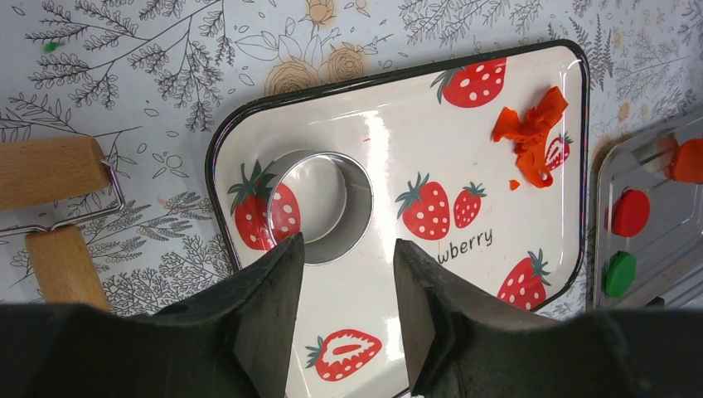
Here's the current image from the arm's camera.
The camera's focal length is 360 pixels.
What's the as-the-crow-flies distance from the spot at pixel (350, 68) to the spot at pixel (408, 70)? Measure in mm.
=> about 41mm
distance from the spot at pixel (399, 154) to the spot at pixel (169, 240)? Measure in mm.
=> about 169mm
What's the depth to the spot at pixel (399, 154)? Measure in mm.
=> about 274mm
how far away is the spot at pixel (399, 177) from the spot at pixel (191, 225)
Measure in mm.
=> about 152mm
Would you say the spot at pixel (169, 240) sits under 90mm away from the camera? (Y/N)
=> N
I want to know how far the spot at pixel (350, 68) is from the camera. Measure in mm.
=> about 244mm
